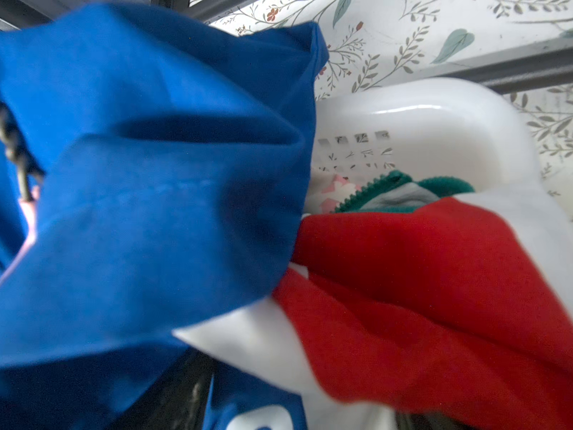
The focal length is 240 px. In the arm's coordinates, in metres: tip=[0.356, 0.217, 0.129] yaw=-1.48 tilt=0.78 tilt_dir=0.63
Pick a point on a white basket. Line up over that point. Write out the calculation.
White basket: pixel (427, 127)
Going straight down, the gripper lands at: (370, 302)
Error right in the image ≈ 0.049 m
Error up in the image ≈ 0.091 m
Image right, in the arm's axes = (cos(yaw), sin(yaw)) = (cos(-1.48), sin(-1.48)) = (0.091, -0.996)
Image up, in the arm's axes = (-sin(yaw), cos(yaw)) = (0.996, 0.091)
Move = error right * image right + error up * image up = 0.049 * (0.091, -0.996) + 0.091 * (0.996, 0.091) = (0.095, -0.041) m
Goal = tip + move = (0.356, 0.217) + (0.095, -0.041) = (0.451, 0.176) m
Length of the move = sqrt(0.095^2 + (-0.041)^2) = 0.103 m
Lined up before moving (within 0.02 m)? 0.103 >= 0.02, so no
